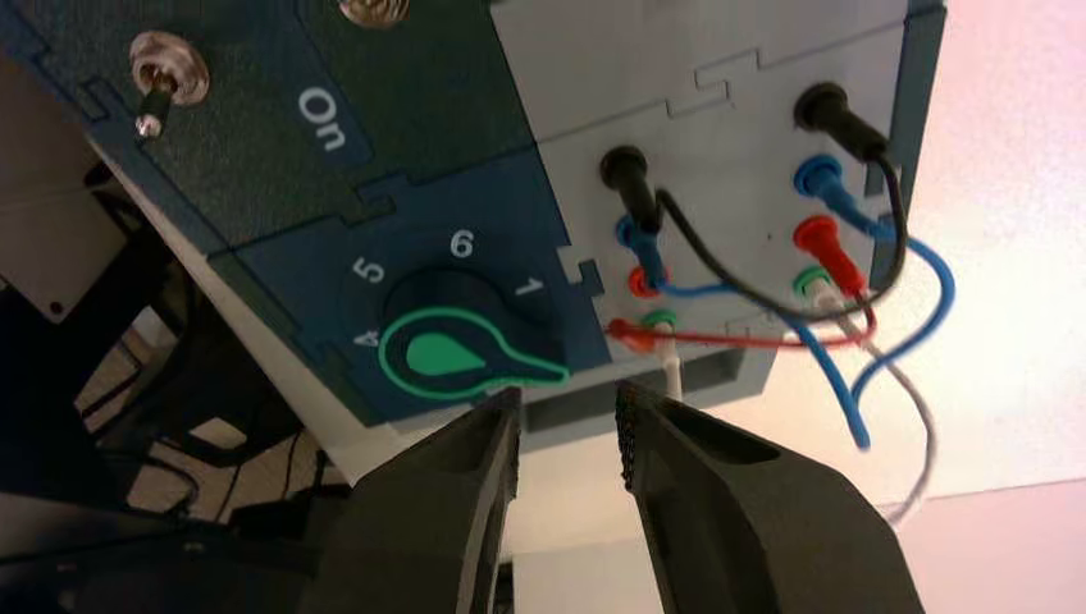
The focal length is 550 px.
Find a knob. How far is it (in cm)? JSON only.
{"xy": [461, 348], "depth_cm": 18.1}
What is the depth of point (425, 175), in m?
0.16
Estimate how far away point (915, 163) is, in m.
0.17
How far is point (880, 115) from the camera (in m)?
0.16
